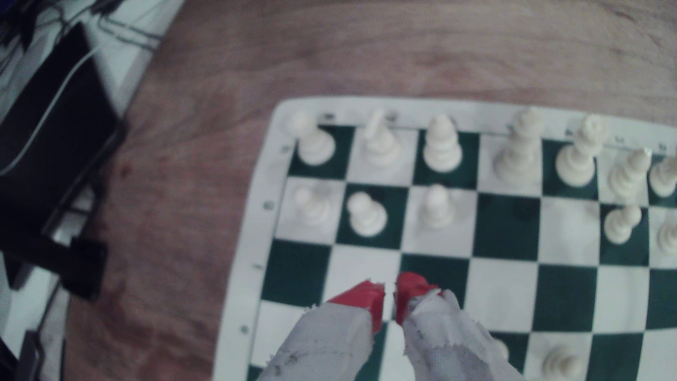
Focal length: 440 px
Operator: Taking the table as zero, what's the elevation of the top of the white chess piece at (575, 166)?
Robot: 5.2 cm.
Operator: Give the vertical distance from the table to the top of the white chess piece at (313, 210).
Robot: 3.0 cm.
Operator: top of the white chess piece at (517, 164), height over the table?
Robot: 5.8 cm.
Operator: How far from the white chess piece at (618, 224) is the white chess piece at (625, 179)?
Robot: 2.7 cm.
